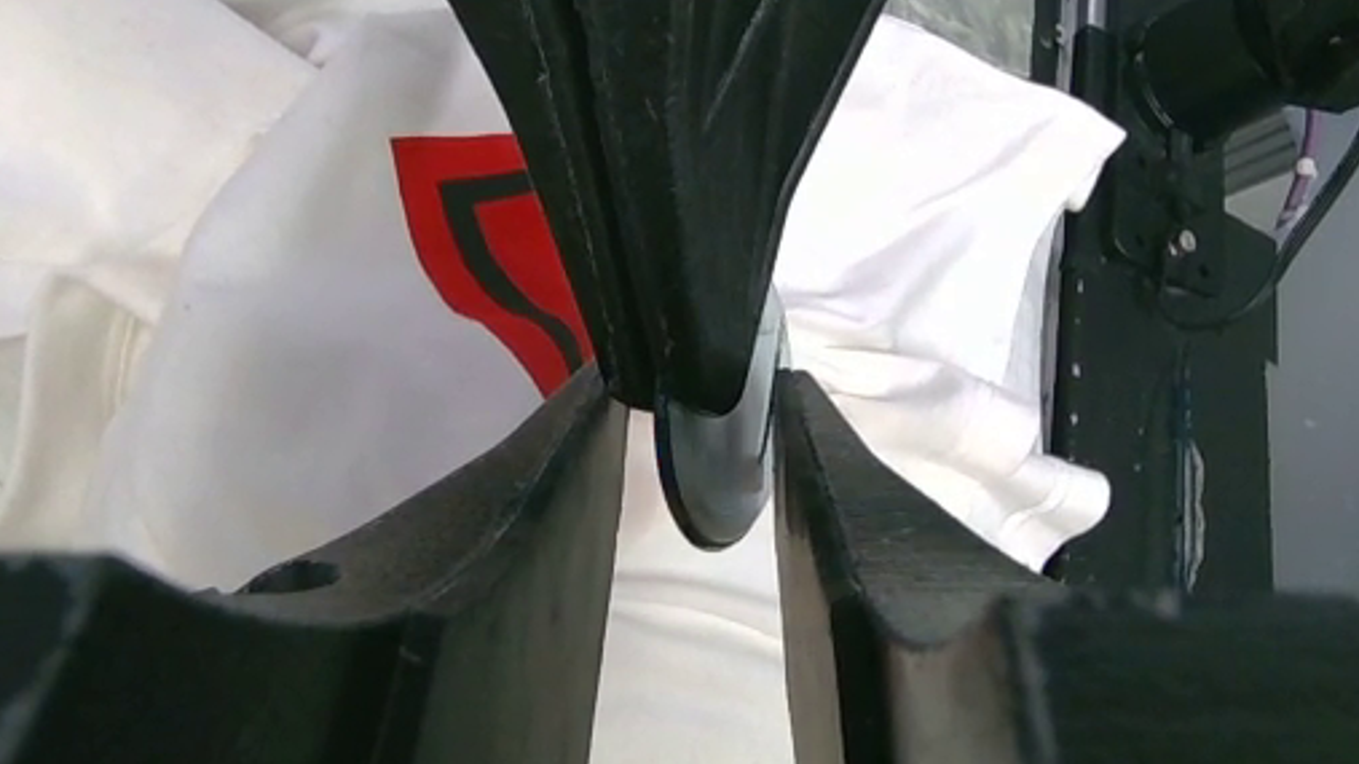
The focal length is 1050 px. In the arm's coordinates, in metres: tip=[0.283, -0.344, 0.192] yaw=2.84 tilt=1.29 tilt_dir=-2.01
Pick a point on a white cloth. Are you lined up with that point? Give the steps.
White cloth: at (172, 341)
Going straight down, the gripper lands at: (697, 391)
Error right in the image ≈ -0.072 m
Error up in the image ≈ 0.019 m
Image right, in the arm's axes = (cos(yaw), sin(yaw)) = (cos(2.84), sin(2.84)) = (-0.955, 0.297)
Image up, in the arm's axes = (-sin(yaw), cos(yaw)) = (-0.297, -0.955)
Move = error right · image right + error up · image up = -0.072 · (-0.955, 0.297) + 0.019 · (-0.297, -0.955) = (0.063, -0.040) m
Goal = tip + move = (0.283, -0.344) + (0.063, -0.040) = (0.346, -0.384) m
Length of the move = √(0.063² + (-0.040)²) = 0.075 m
Lined up (within 0.02 m)? 0.075 ≥ 0.02, so no
